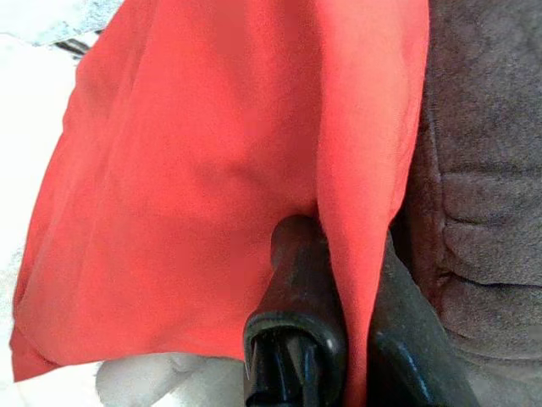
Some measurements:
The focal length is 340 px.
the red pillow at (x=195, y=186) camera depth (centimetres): 10
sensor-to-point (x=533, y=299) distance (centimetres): 10
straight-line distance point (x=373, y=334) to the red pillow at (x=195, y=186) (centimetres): 7
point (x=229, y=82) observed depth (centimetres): 9
